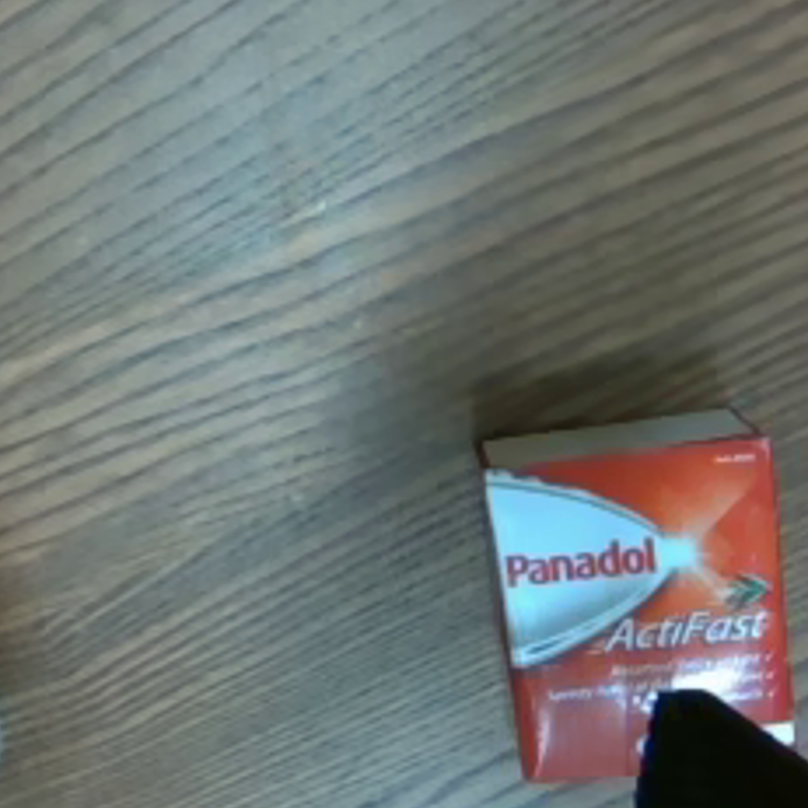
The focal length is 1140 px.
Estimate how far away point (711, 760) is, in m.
0.08
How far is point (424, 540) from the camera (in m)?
0.33
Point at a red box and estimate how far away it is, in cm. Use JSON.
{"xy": [631, 505], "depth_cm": 28.6}
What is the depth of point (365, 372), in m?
0.32
